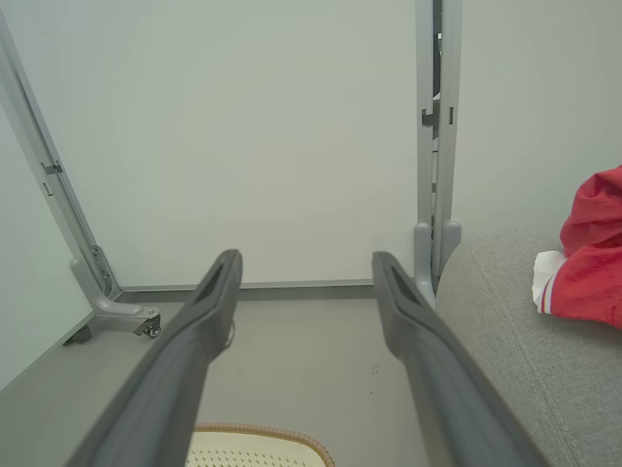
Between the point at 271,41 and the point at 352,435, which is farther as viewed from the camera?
the point at 271,41

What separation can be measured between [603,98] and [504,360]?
25.15 inches

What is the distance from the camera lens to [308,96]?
726 mm

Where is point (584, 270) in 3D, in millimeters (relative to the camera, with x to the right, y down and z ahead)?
(241, 33, 294)

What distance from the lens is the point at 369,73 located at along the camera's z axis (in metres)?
0.693

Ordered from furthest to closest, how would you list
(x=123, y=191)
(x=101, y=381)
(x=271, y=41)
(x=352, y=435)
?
(x=123, y=191) > (x=101, y=381) > (x=271, y=41) > (x=352, y=435)

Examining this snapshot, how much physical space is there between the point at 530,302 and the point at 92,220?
1.076 metres

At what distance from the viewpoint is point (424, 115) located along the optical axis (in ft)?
2.344

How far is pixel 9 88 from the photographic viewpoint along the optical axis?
0.721m

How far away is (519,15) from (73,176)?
44.69 inches

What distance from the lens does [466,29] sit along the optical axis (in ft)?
2.088

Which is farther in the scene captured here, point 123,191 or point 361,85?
point 123,191

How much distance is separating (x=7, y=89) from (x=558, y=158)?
1253 millimetres

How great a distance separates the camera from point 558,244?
16.81 inches

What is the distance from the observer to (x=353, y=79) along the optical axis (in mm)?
702

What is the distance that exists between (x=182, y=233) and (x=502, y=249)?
30.86 inches

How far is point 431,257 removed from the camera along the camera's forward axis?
2.764 ft

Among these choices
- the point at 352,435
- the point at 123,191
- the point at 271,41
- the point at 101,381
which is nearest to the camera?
the point at 352,435

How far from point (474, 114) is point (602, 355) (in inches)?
21.88

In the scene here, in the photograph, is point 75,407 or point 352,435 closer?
point 352,435

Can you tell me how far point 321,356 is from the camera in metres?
0.769

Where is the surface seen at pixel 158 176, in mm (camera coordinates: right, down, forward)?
(-411, -151, 854)

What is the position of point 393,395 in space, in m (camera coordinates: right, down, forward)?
(0.163, 0.323, 0.655)
